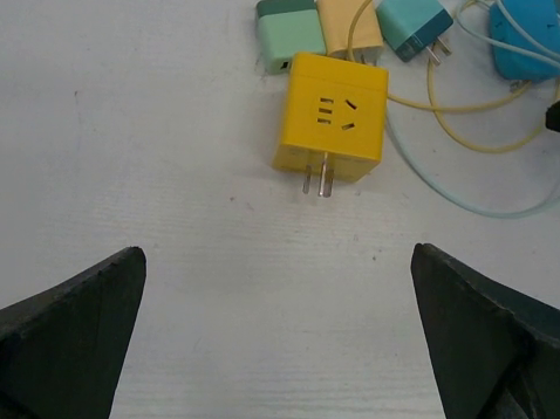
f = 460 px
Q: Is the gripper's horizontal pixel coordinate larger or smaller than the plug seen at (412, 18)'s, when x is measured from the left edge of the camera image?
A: Smaller.
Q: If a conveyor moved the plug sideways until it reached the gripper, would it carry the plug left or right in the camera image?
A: Left.
